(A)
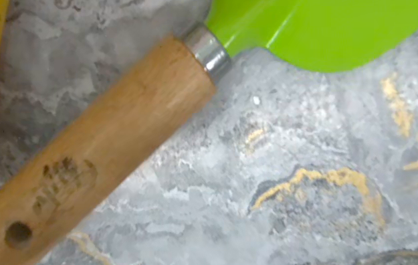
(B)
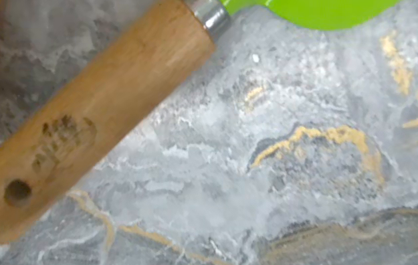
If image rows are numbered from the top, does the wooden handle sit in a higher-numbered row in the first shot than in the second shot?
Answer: yes
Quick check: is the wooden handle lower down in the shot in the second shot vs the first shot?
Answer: no
